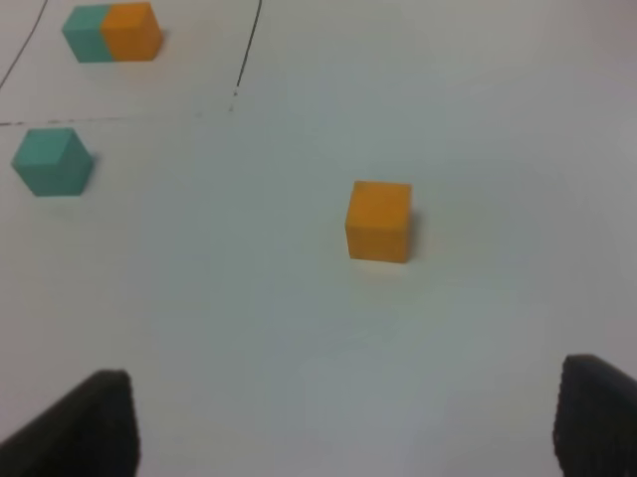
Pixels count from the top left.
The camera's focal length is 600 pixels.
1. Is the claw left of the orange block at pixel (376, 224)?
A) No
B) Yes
B
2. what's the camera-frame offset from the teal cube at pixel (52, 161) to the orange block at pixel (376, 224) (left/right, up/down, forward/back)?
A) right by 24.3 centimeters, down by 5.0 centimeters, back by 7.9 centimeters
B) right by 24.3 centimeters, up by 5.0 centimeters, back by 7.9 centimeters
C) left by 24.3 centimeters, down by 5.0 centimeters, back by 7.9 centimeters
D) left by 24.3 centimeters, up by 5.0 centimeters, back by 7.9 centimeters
A
